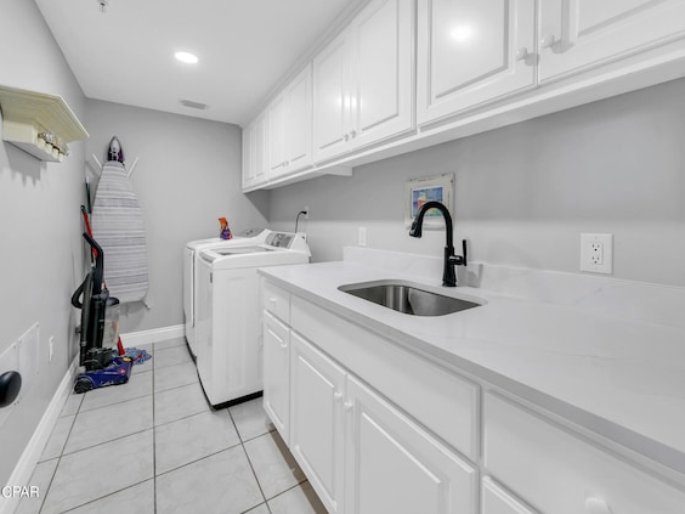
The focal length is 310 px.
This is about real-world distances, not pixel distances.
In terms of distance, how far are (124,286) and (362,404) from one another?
110 inches

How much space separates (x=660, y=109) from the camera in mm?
880

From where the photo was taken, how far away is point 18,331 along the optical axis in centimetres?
142

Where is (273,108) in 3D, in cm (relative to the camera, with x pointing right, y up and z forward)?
(-55, 118, 250)

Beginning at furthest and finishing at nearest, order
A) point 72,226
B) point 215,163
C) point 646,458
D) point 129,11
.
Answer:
1. point 215,163
2. point 72,226
3. point 129,11
4. point 646,458

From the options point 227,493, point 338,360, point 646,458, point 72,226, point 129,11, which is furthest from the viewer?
point 72,226

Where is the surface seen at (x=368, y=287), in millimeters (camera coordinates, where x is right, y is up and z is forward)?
(125, -146, 1508)

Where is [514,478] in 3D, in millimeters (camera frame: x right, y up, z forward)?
(322, -414, 589)

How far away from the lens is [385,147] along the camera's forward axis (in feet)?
4.65

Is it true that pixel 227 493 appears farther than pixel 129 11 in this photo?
No

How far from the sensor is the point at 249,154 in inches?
125

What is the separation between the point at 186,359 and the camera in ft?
9.19

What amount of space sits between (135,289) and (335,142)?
244cm

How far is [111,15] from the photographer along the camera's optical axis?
1.72 meters

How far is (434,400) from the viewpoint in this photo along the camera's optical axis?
752 millimetres

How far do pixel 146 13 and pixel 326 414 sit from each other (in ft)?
7.32

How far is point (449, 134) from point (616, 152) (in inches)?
20.1

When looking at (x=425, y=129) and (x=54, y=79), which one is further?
(x=54, y=79)

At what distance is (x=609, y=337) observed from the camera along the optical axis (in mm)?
766

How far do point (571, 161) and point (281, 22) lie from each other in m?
1.63

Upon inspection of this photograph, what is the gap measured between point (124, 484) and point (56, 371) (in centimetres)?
103

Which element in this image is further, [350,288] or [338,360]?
[350,288]

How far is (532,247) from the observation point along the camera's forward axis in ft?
3.85
